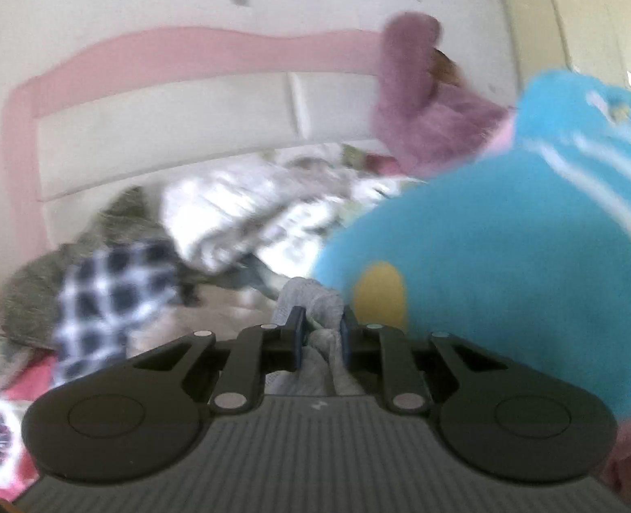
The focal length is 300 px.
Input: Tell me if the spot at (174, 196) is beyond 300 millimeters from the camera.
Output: Yes
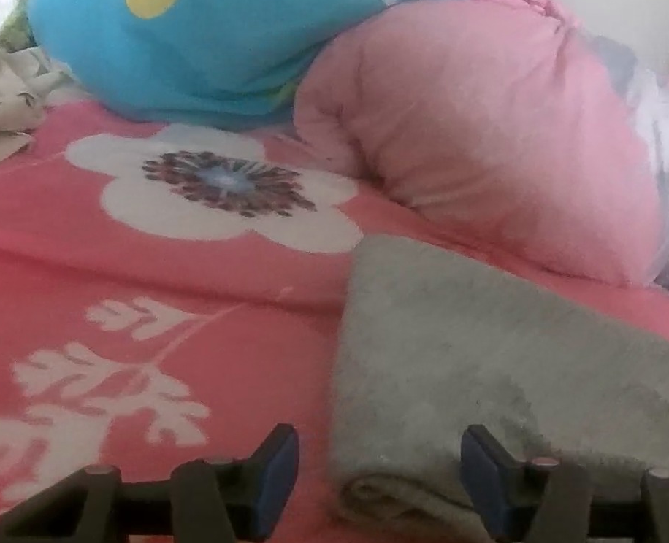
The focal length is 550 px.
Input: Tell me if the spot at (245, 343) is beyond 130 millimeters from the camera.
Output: Yes
